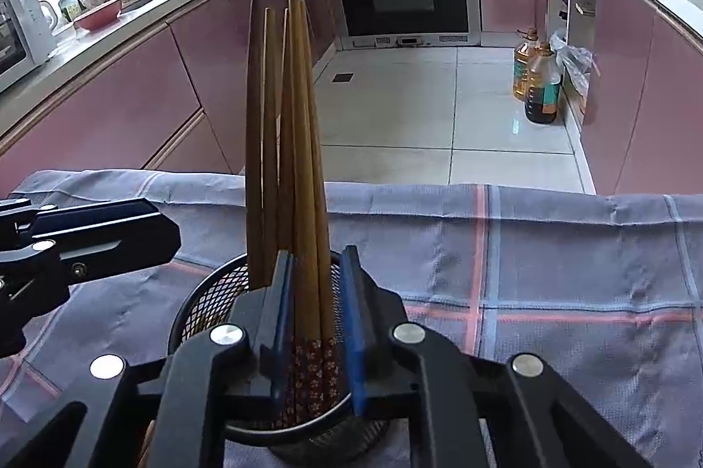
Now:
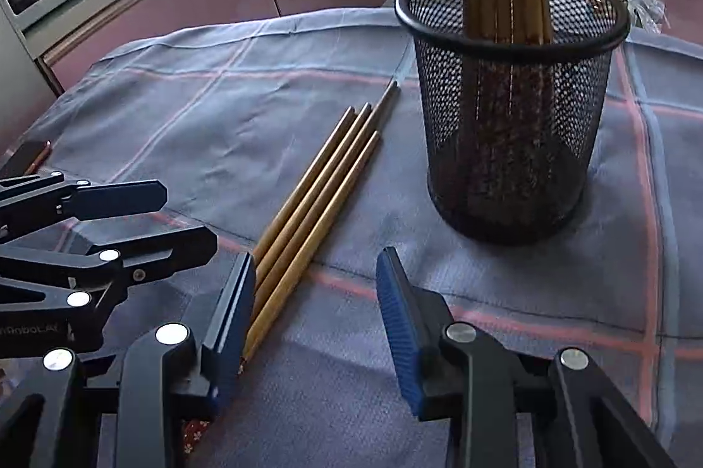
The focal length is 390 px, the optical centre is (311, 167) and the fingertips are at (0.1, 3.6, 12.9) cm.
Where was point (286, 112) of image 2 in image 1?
[151, 309]
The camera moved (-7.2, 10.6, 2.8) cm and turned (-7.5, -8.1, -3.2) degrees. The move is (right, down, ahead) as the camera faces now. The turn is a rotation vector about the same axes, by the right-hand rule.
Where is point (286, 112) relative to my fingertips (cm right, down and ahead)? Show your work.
Same point in image 1: (151, 309)
Lens distortion: too large to triangulate
Depth ≈ 27.0 cm
Right of the camera = (x − centre x) × depth / focal length = (286 − 311) × 27.0 / 390 = -1.7 cm
Down from the camera = (y − centre y) × depth / focal length = (112 − 167) × 27.0 / 390 = -3.8 cm
From the fingertips = (right, down, depth) − fingertips = (-1.7, -3.8, 27.0) − (0.1, 3.6, 12.9) = (-1.8, -7.4, 14.1) cm
Is that point where the fingertips would close? no
